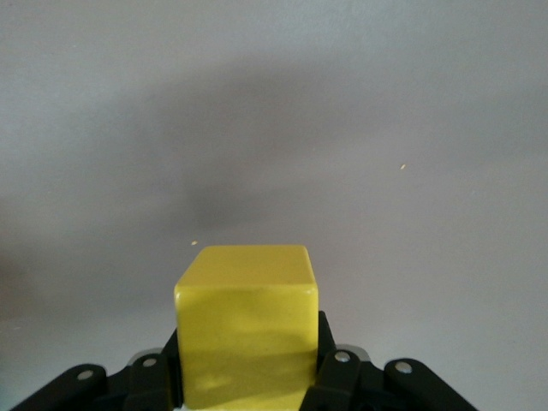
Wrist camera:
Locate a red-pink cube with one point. Not in frame.
Point to the block, then give the depth in centimetres. (247, 318), 11.3 cm
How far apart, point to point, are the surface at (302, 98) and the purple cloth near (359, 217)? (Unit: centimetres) Not in view.
